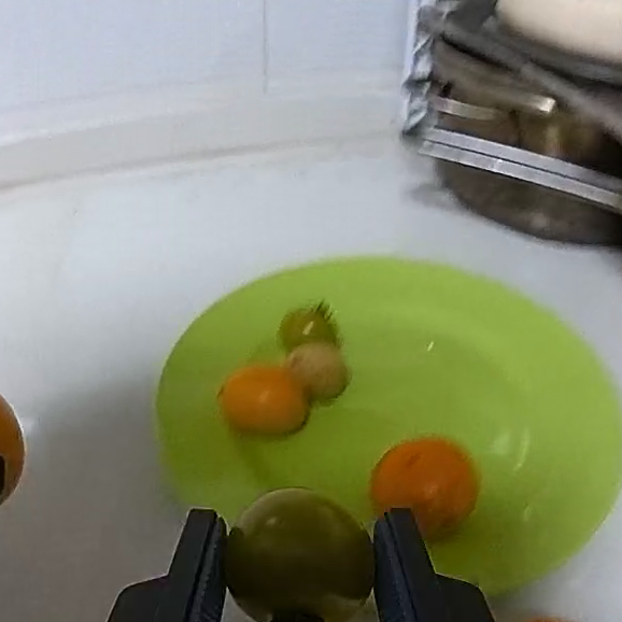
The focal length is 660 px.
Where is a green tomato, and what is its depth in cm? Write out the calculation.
Position in the image: (298, 562)
Endpoints: (244, 511), (350, 617)
Apparent size = √((350 − 244)² + (617 − 511)²) = 150 px
True size ≈ 2.7 cm
Depth = focal length × true size ÷ apparent size = 660 × 2.7 ÷ 150 = 11.9 cm
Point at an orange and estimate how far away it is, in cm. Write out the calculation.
Position in the image: (424, 475)
Endpoints: (380, 458), (472, 508)
Apparent size = √((472 − 380)² + (508 − 458)²) = 105 px
True size ≈ 4.0 cm
Depth = focal length × true size ÷ apparent size = 660 × 4.0 ÷ 105 = 25.1 cm
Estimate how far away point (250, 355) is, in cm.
33.5
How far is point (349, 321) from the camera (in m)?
0.363
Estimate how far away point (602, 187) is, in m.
0.377
